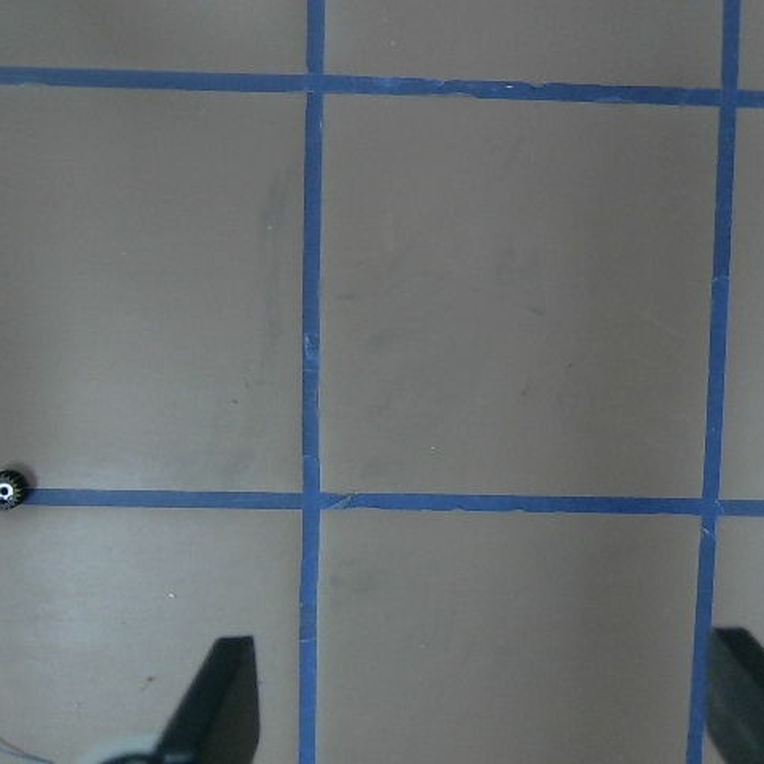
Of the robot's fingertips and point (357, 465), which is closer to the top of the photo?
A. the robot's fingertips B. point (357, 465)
B
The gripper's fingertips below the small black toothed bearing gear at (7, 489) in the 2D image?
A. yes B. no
A
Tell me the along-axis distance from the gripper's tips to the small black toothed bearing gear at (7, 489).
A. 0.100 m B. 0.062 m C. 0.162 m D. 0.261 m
D
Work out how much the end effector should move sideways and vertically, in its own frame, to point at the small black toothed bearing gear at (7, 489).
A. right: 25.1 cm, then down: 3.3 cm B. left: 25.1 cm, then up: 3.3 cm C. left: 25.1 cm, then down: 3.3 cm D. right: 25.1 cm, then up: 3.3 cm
C
